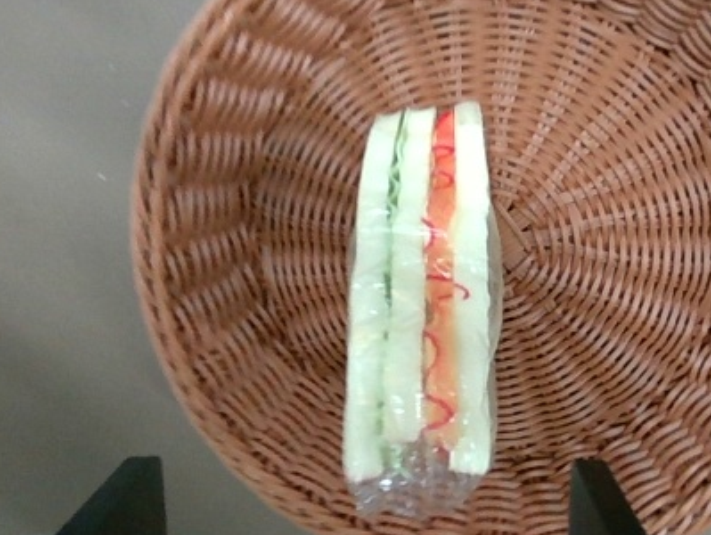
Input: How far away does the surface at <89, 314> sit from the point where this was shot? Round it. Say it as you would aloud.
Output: fifteen inches
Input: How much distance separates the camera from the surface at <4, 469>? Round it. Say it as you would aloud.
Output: sixteen inches
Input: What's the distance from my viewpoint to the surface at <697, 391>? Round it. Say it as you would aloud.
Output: twelve inches
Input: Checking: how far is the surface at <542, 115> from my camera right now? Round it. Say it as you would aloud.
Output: twelve inches
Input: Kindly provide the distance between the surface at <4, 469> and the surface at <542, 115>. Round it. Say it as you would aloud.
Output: fourteen inches
